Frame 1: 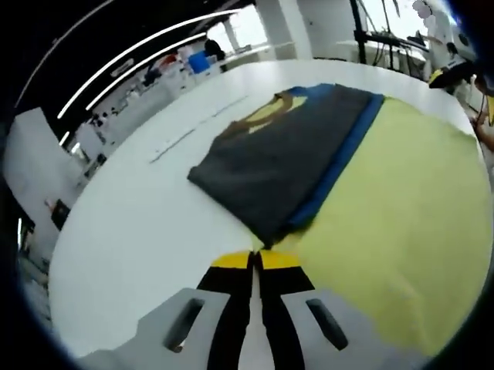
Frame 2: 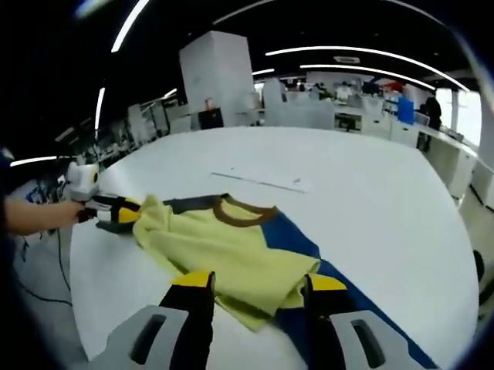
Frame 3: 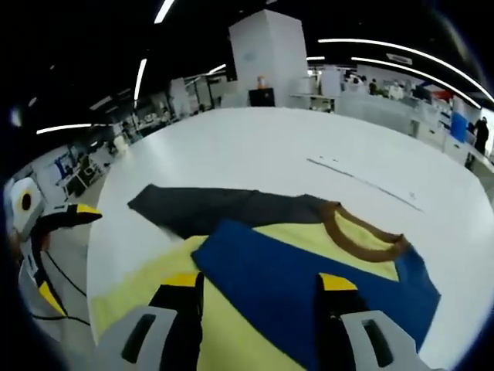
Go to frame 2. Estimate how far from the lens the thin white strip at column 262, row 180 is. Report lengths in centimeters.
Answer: Somewhere near 40.0 centimetres.
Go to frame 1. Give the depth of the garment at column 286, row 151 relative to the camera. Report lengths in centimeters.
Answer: Maybe 18.4 centimetres.
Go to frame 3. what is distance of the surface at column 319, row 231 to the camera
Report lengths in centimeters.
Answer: I'd say 20.6 centimetres.
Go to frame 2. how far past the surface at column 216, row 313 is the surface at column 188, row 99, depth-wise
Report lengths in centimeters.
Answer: The surface at column 188, row 99 is 271.9 centimetres farther back.
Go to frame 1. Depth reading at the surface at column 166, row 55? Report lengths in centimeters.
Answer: Depth: 377.8 centimetres.
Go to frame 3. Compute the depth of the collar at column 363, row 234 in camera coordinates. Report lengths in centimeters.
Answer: Roughly 18.6 centimetres from the viewpoint.
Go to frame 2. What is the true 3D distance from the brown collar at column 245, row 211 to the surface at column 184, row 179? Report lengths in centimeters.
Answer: The distance is about 28.1 centimetres.
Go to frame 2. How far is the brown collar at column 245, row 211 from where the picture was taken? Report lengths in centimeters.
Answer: It's roughly 30.2 centimetres from the lens.
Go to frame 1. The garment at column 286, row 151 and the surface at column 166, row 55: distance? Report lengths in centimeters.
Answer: Around 639.8 centimetres, point to point.
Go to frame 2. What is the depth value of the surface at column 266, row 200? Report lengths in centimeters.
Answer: 33.6 centimetres or so.
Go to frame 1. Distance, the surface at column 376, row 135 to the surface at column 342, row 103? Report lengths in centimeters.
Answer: 8.5 centimetres or so.
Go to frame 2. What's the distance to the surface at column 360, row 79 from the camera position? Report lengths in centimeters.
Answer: I'd estimate 322.7 centimetres.
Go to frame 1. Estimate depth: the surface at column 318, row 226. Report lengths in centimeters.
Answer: Close to 12.6 centimetres.
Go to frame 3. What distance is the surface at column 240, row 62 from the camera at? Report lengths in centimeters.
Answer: Looks like 239.4 centimetres.
